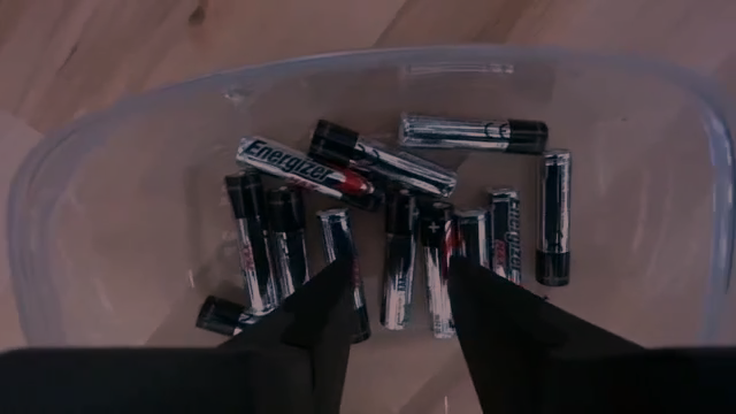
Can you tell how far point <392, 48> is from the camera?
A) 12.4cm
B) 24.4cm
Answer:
A
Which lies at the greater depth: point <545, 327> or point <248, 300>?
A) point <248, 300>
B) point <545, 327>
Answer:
A
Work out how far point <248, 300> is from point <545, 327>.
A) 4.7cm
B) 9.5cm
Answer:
B
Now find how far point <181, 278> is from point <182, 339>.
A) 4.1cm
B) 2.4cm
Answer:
B
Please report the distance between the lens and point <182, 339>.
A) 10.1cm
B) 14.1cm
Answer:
B
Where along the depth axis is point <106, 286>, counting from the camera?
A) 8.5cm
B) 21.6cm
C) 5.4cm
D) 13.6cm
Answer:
D
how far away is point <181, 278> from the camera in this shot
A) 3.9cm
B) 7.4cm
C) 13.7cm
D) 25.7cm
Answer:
C
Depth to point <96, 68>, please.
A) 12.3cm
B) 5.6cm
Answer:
A
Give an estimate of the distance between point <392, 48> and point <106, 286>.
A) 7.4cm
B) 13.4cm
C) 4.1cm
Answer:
B
